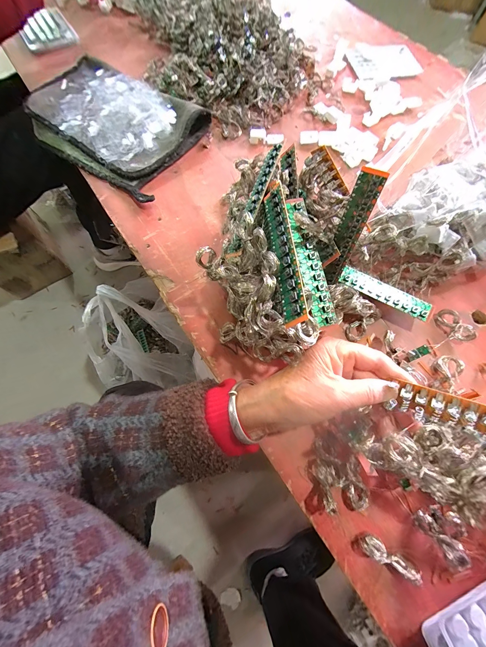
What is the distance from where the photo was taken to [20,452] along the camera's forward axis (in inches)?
7.98

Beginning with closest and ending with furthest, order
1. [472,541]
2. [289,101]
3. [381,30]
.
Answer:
1. [472,541]
2. [289,101]
3. [381,30]

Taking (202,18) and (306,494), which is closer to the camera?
(306,494)

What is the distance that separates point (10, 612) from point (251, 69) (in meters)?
0.70

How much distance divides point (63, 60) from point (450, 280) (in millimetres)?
814

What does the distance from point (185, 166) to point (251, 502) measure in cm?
79.7

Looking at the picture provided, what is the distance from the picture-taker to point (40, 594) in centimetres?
14.7

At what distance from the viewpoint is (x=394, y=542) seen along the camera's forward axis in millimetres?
228

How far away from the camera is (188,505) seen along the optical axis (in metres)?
0.69

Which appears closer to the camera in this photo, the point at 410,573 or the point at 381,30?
the point at 410,573

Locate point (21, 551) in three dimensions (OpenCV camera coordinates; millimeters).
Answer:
(-129, 133, 149)

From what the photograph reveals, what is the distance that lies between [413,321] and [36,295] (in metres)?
1.16

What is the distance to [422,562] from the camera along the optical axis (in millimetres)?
223

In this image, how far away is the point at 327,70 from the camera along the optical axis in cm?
50.2

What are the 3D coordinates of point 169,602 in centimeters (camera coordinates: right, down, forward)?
(-5.3, 20.1, 18.4)

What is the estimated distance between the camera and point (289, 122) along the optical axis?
445 millimetres

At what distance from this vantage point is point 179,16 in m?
0.53

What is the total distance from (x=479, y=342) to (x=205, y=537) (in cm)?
74.7

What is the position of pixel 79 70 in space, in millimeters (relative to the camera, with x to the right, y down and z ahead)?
(-313, -484, 488)

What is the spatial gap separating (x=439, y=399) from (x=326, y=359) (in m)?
0.09

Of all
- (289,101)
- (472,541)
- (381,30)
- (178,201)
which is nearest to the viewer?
(472,541)

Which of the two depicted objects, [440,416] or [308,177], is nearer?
[440,416]

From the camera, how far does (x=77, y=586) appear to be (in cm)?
15.9
